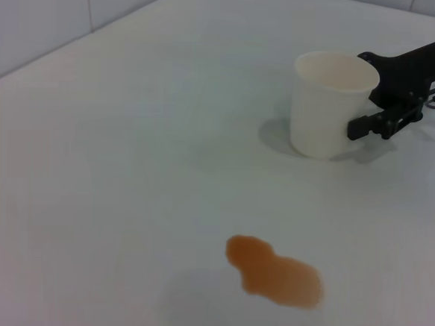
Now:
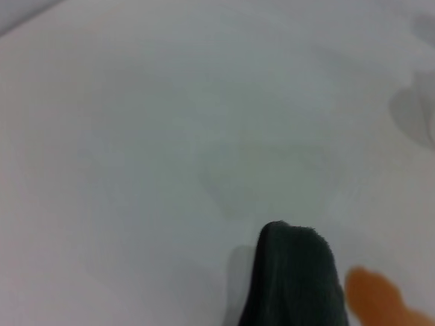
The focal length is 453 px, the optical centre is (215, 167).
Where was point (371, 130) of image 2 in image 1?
[251, 144]
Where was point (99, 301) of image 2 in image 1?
[21, 285]
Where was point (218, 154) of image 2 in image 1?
[125, 172]
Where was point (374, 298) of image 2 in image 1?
[257, 255]
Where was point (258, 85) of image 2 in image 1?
[157, 123]
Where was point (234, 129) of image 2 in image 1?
[138, 154]
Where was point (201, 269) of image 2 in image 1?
[111, 252]
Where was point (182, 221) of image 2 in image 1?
[94, 221]
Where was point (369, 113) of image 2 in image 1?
[249, 133]
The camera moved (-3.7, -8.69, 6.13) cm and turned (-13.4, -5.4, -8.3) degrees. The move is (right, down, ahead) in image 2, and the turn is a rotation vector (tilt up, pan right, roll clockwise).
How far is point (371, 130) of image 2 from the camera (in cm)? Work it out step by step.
Same point in image 1: (251, 144)
Lens distortion: small
Without the rotation = (251, 144) rotated by (13.4, 5.4, 8.3) degrees = (308, 43)
Parallax in y = 43 - 130 = -87 px
Pixels from centre = 43 - 167 = -124 px
Depth = (focal length * move down - pixels from centre * move ahead) / parallax = (453 * (-8.69) - (-124) * 6.13) / (-87) = (-3936.57 - (-760.12)) / (-87) = -3176.45 / (-87) = 36.5 cm
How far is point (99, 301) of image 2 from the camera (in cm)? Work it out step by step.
Same point in image 1: (21, 285)
Lens distortion: small
Without the rotation = (21, 285) rotated by (13.4, 5.4, 8.3) degrees = (67, 150)
Parallax in y = 150 - 301 = -151 px
Pixels from centre = 150 - 167 = -17 px
Depth = (focal length * move down - pixels from centre * move ahead) / parallax = (453 * (-8.69) - (-17) * 6.13) / (-151) = (-3936.57 - (-104.21)) / (-151) = -3832.36 / (-151) = 25.4 cm
